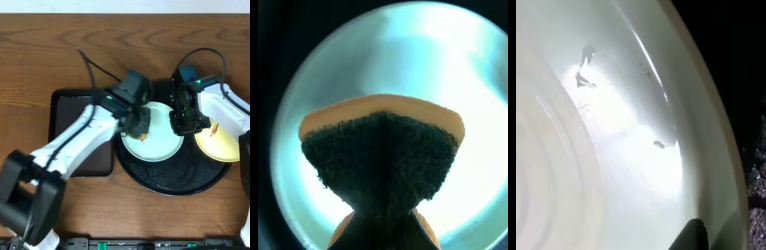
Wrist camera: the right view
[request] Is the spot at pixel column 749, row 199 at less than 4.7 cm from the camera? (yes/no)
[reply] No
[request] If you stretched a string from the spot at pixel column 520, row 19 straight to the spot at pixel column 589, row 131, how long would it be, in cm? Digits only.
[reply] 2.7
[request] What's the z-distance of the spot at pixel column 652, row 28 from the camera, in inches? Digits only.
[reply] 3.0
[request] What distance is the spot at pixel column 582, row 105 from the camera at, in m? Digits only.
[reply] 0.089
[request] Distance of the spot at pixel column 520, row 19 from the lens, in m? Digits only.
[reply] 0.083
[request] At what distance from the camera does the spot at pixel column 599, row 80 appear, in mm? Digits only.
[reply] 85
